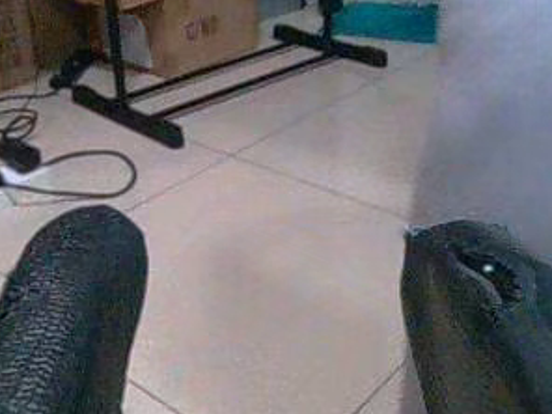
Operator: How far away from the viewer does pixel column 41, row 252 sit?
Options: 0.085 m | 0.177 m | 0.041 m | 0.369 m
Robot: 0.085 m
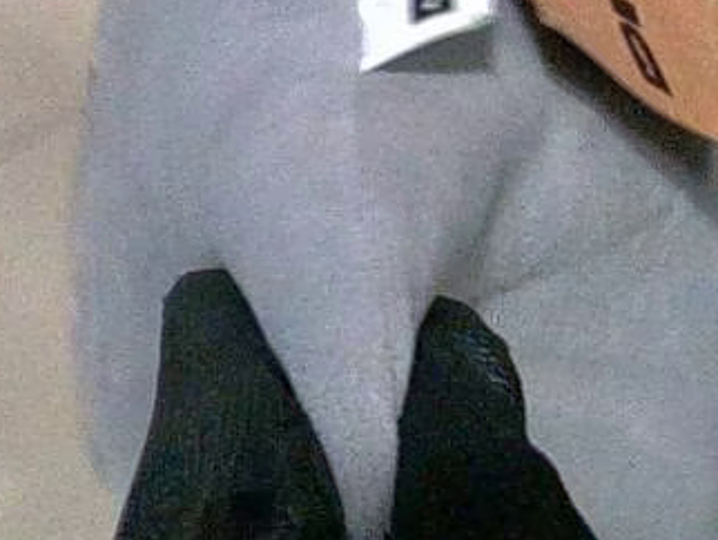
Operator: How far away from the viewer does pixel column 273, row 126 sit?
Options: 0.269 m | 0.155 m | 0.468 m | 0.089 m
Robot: 0.089 m
